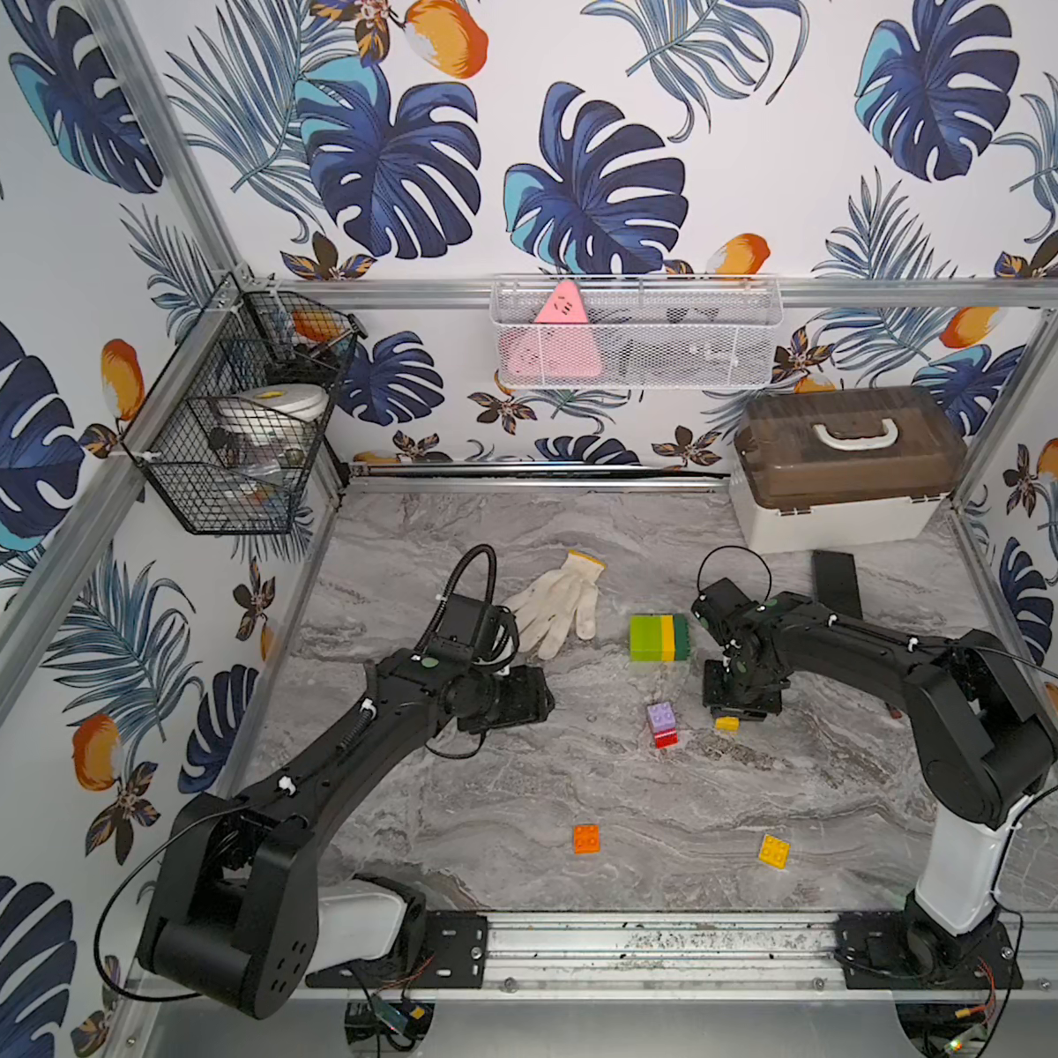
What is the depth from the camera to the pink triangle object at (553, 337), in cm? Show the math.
Edges: (553, 292), (553, 382)
Actual size ≈ 11.9 cm
Size in pixels = 382 − 292 = 90 px
Focal length ≈ 660 px
Depth = focal length × actual size ÷ size in pixels = 660 × 11.9 ÷ 90 = 87.3 cm
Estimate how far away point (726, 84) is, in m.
0.757
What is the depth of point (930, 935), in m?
0.662
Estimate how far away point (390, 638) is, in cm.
103.3
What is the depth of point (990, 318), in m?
0.996
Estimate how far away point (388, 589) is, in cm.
110.1
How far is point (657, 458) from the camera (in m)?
1.278
